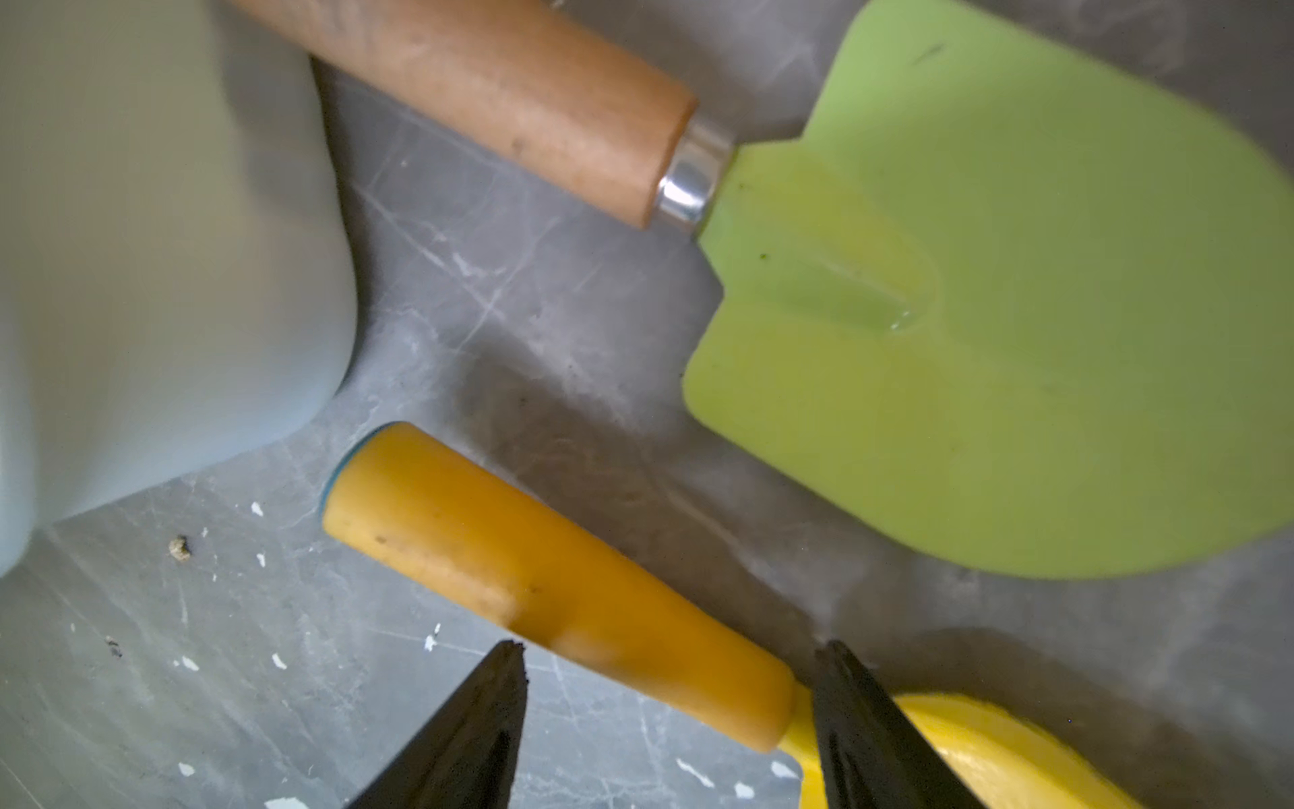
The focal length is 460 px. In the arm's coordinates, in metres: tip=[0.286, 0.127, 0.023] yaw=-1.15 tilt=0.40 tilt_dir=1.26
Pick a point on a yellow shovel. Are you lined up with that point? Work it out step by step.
Yellow shovel: at (547, 581)
Spot straight below the gripper: (657, 665)
Offset right in the picture ~ -0.020 m
Offset up in the picture ~ 0.020 m
Picture right, in the arm's axes = (cos(yaw), sin(yaw)) = (cos(-1.15), sin(-1.15)) = (0.408, -0.913)
Picture up, in the arm's axes = (-sin(yaw), cos(yaw)) = (0.913, 0.408)
Move = offset right * picture right + offset up * picture up = -0.020 * (0.408, -0.913) + 0.020 * (0.913, 0.408) = (0.010, 0.026) m
New position = tip + move = (0.286, 0.127) + (0.010, 0.026) = (0.296, 0.153) m
Distance to move = sqrt(0.010**2 + 0.026**2) = 0.028 m
Lined up (within 0.02 m)? 0.028 >= 0.02, so no
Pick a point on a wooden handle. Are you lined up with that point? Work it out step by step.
Wooden handle: at (540, 111)
Spot straight below the gripper: (657, 665)
Offset right in the picture ~ -0.018 m
Offset up in the picture ~ 0.097 m
Picture right, in the arm's axes = (cos(yaw), sin(yaw)) = (cos(-1.15), sin(-1.15)) = (0.408, -0.913)
Picture up, in the arm's axes = (-sin(yaw), cos(yaw)) = (0.913, 0.408)
Move = offset right * picture right + offset up * picture up = -0.018 * (0.408, -0.913) + 0.097 * (0.913, 0.408) = (0.081, 0.056) m
New position = tip + move = (0.286, 0.127) + (0.081, 0.056) = (0.367, 0.183) m
Distance to move = sqrt(0.081**2 + 0.056**2) = 0.098 m
Lined up (within 0.02 m)? 0.098 >= 0.02, so no
